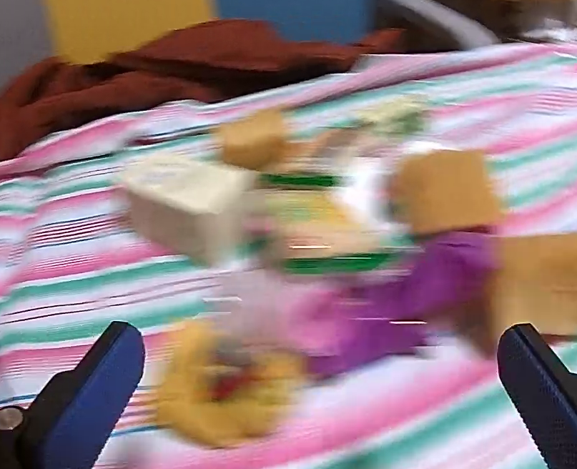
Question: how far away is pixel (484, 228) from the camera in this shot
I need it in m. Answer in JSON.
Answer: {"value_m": 0.272}

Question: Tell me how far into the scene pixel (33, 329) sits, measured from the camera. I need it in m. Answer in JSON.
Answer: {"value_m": 0.269}

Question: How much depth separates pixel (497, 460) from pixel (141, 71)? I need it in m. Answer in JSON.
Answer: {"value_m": 0.405}

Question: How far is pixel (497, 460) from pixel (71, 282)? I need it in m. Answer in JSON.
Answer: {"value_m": 0.299}

